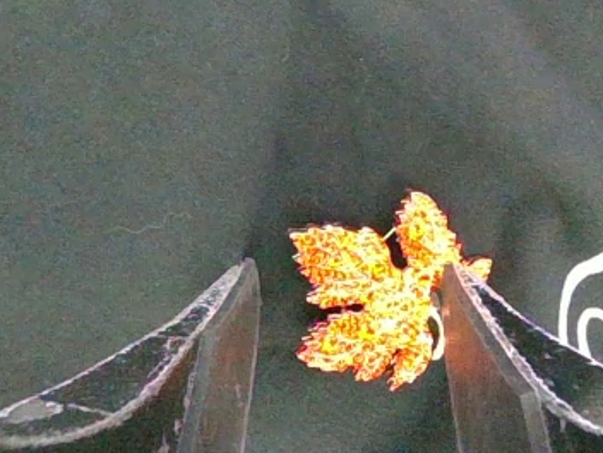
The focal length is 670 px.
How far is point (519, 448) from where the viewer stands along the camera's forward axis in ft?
0.259

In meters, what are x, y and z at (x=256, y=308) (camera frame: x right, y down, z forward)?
(-0.009, 0.017, 0.144)

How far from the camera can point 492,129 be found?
144 mm

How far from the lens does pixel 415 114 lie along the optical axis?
5.65 inches

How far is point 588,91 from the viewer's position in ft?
0.470

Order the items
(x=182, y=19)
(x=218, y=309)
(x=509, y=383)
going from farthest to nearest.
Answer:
(x=182, y=19)
(x=218, y=309)
(x=509, y=383)

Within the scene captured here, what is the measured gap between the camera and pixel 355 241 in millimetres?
143

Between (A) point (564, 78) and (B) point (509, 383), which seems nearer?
(B) point (509, 383)

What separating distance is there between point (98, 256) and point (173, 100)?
37 mm

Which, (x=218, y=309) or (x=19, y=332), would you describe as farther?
(x=19, y=332)

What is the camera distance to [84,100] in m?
0.143

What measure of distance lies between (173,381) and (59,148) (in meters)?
0.077

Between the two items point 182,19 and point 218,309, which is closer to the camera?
point 218,309

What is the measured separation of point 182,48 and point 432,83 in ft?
0.177

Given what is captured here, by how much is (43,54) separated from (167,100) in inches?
1.06

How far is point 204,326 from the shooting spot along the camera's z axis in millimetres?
108

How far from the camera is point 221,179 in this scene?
145mm

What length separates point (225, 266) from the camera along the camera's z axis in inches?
5.84

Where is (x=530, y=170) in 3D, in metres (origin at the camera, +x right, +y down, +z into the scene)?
(0.051, -0.012, 0.146)

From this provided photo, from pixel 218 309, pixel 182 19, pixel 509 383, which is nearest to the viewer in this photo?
pixel 509 383

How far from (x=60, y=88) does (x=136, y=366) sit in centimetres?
7.4

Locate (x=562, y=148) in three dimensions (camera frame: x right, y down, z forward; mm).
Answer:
(59, -17, 145)

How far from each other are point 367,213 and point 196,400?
0.066 meters
